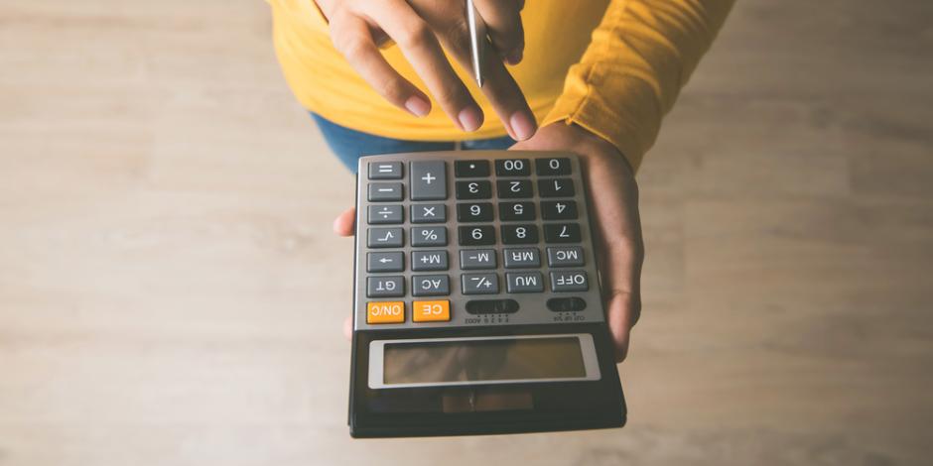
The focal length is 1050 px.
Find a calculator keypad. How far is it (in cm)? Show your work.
Pixel: (472, 241)
Opposite edges: (359, 233), (590, 245)
Size in the image = √((590 - 359)² + (245 - 233)²) = 231 px
Physical size ≈ 12.7 cm
Depth = focal length × physical size / size in the image = 1050 × 12.7 / 231 = 57.7 cm
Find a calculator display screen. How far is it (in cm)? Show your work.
Pixel: (482, 361)
Opposite edges: (383, 363), (582, 357)
Size in the image = √((582 - 383)² + (363 - 357)²) = 199 px
Physical size ≈ 10.2 cm
Depth = focal length × physical size / size in the image = 1050 × 10.2 / 199 = 53.8 cm
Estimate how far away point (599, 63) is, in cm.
59.4
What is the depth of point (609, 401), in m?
0.529
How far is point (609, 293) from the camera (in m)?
0.571
